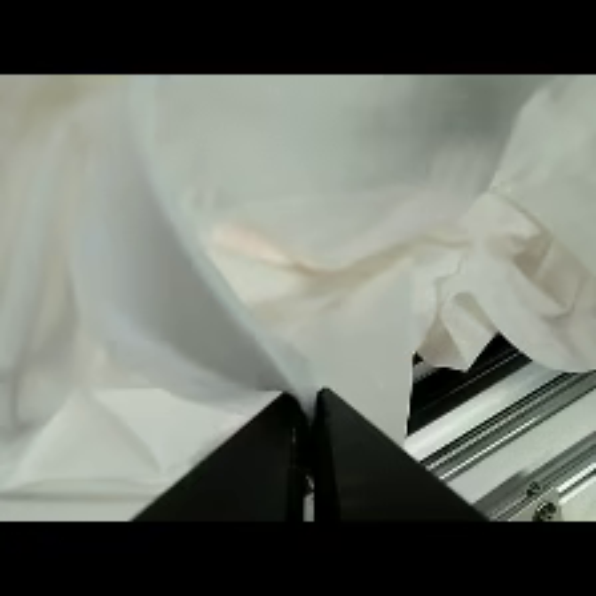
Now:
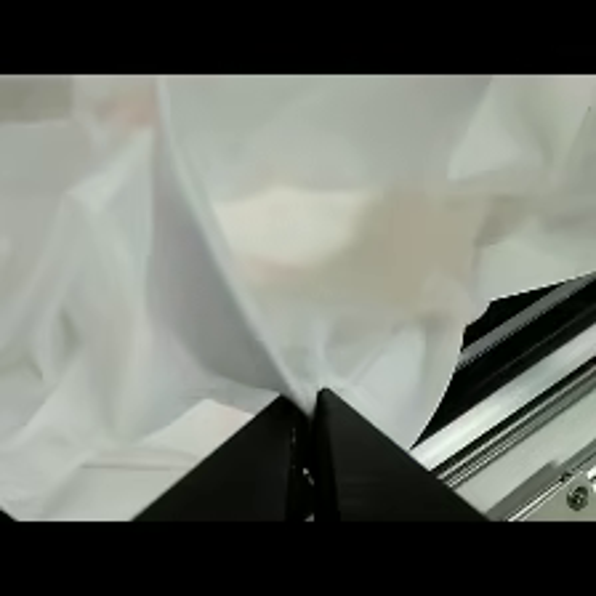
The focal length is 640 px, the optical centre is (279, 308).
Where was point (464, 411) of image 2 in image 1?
[442, 413]
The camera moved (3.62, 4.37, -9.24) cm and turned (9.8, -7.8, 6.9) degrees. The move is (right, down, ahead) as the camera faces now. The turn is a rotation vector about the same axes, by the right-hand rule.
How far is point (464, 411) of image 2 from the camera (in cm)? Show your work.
Match in image 1: (442, 413)
Lens distortion: small
Corrected for the turn = (442, 413) rotated by (-9.8, 7.8, -6.9) degrees = (568, 510)
Disparity in x = 568 − 464 = 104 px
Pixels from centre = 568 − 279 = 289 px
Depth = (focal length × move right − pixels from centre × move ahead) ÷ disparity = (640 × 3.62 − 289 × (-9.24)) ÷ 104 = (2316.8 − (-2670.36)) ÷ 104 = 4987.16 ÷ 104 = 48.0 cm
